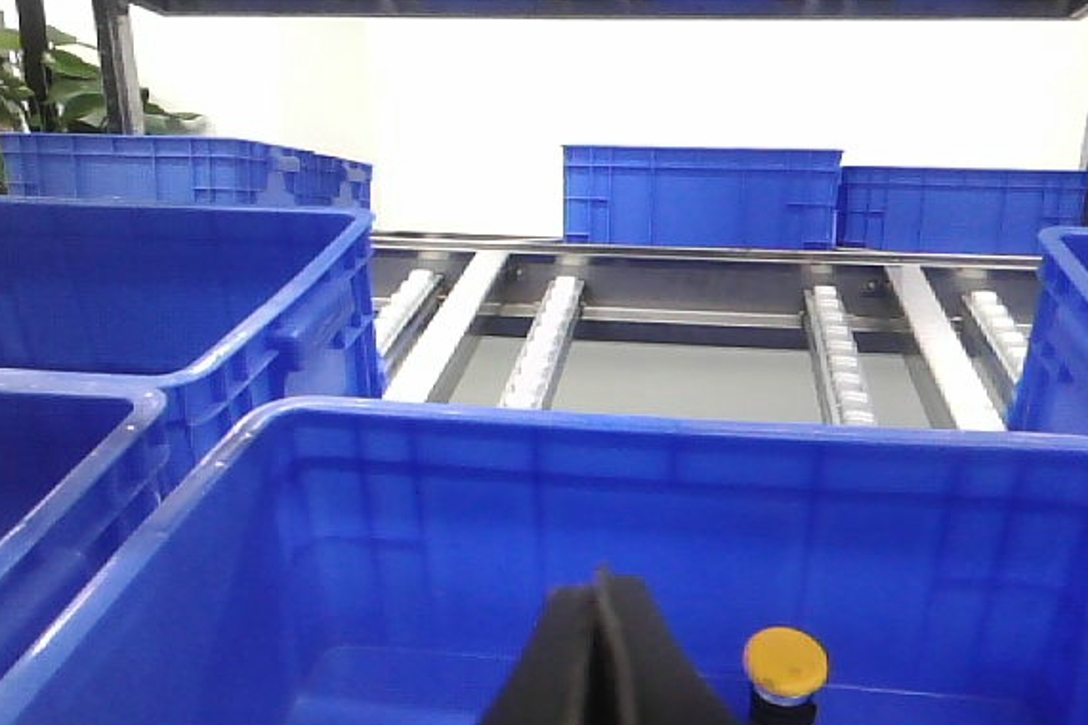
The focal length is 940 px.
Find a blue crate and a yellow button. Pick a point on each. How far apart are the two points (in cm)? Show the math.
Blue crate: at (646, 197), depth ~ 147.0 cm
Yellow button: at (785, 661), depth ~ 43.3 cm
Gap in the image plane ~ 43.3 cm
Depth gap = 147.0 - 43.3 = 103.7 cm
Distance = sqrt(gap in the image plane**2 + depth gap**2) = sqrt(43.3**2 + 103.7**2) = 112.4 cm
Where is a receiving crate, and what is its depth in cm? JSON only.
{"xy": [226, 308], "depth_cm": 82.5}
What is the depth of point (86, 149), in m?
1.535
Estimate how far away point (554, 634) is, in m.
0.098
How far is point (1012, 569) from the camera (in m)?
0.471
